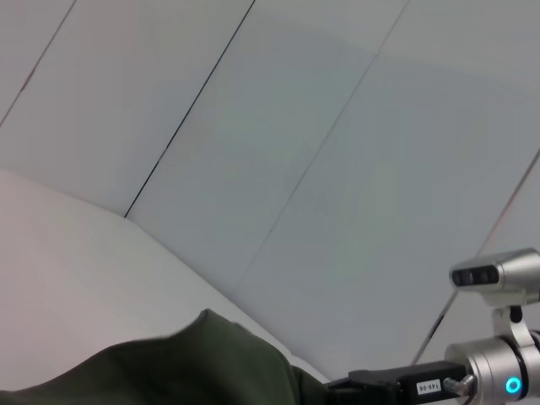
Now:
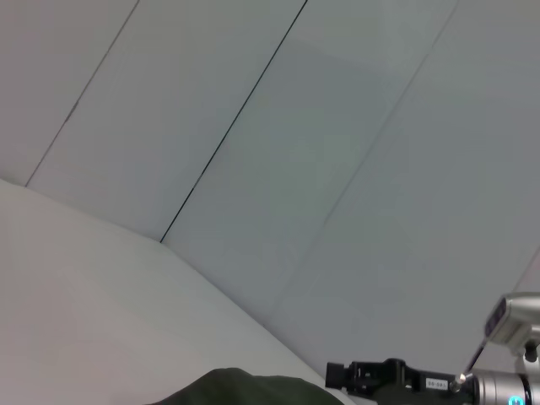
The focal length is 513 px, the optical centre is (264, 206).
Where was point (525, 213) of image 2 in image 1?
[485, 184]
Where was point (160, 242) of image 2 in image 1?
[124, 217]
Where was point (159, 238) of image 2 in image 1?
[123, 212]
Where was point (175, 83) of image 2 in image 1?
[137, 51]
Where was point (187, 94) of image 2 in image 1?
[150, 63]
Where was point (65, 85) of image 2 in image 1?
[19, 52]
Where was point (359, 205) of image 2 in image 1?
[325, 178]
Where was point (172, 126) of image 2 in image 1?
[135, 97]
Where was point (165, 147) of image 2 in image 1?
[128, 118]
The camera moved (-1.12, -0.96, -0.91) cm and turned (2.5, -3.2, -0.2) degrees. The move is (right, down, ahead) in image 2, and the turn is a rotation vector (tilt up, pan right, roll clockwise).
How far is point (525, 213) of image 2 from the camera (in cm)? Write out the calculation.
Match in image 1: (485, 184)
Lens distortion: small
With the camera's turn undone = (485, 184) rotated by (-2.5, 3.2, 0.2) degrees = (520, 207)
Disparity in y = 207 - 213 = -6 px, too small to triangulate
Depth: about 89.1 cm
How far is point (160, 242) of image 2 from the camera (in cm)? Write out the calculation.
Match in image 1: (124, 217)
Lens distortion: small
With the camera's turn undone = (124, 217) rotated by (-2.5, 3.2, 0.2) degrees = (154, 239)
Disparity in x = 154 - 160 = -6 px, too small to triangulate
Depth: about 133.4 cm
